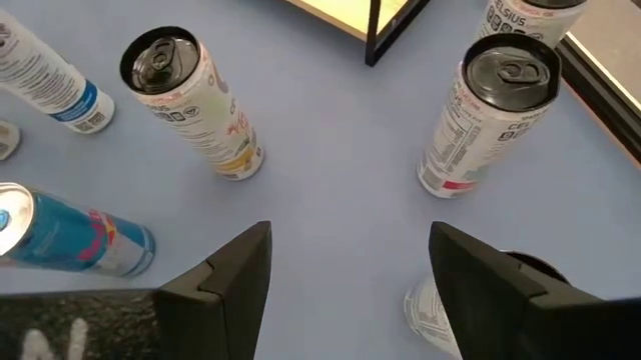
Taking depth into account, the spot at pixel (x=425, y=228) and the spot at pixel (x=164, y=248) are 0.256 meters apart.
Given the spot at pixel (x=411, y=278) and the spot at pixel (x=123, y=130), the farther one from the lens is the spot at pixel (x=123, y=130).
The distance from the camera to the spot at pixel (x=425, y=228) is 0.309 meters.
